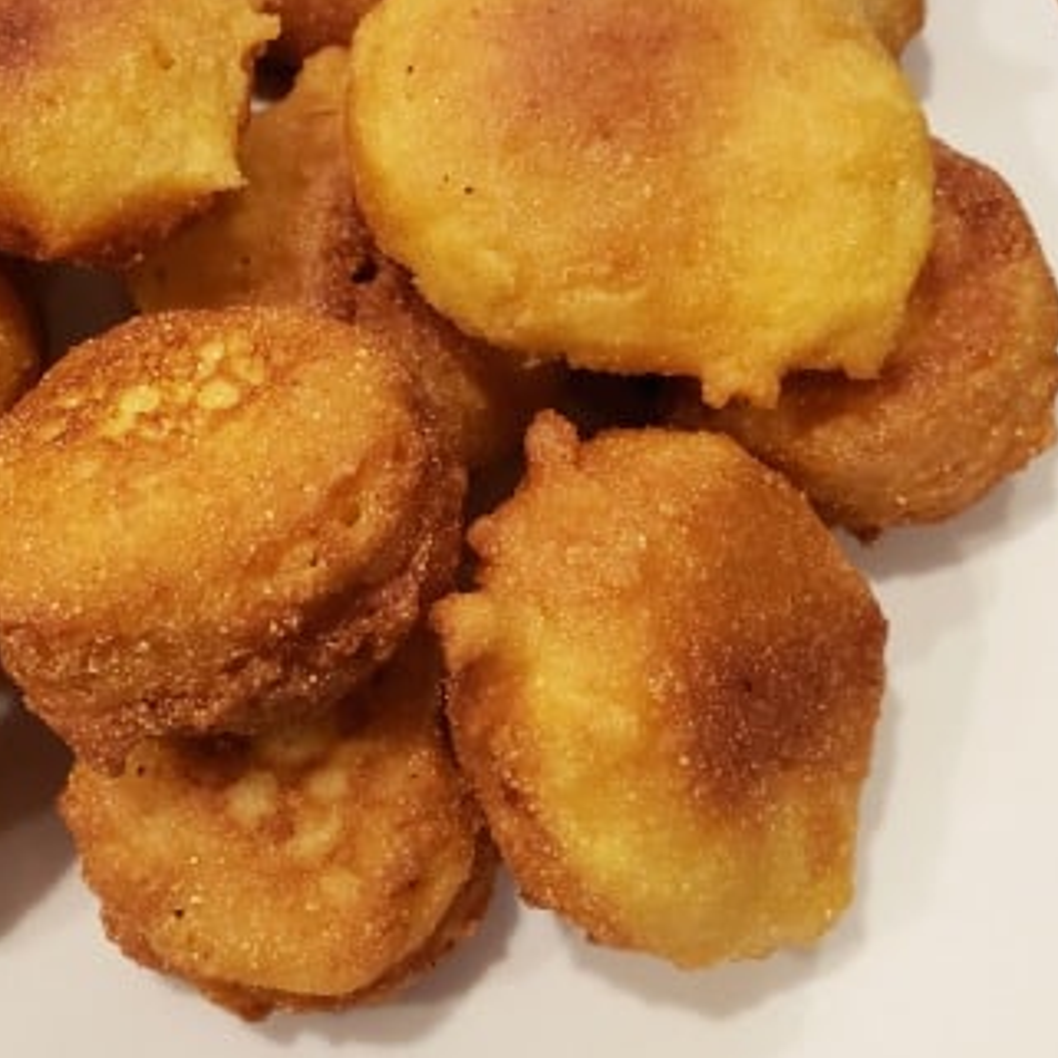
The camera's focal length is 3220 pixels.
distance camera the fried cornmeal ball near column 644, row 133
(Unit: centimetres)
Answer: I'd estimate 42.0 cm.
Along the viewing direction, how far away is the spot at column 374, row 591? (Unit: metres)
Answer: 0.409 m.
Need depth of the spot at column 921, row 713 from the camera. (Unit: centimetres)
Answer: 44.7 cm or so.
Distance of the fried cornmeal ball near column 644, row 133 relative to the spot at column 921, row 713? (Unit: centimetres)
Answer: My estimate is 9.2 cm.
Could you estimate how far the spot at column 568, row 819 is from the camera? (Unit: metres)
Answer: 0.408 m, roughly.
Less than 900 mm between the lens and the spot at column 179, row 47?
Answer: yes
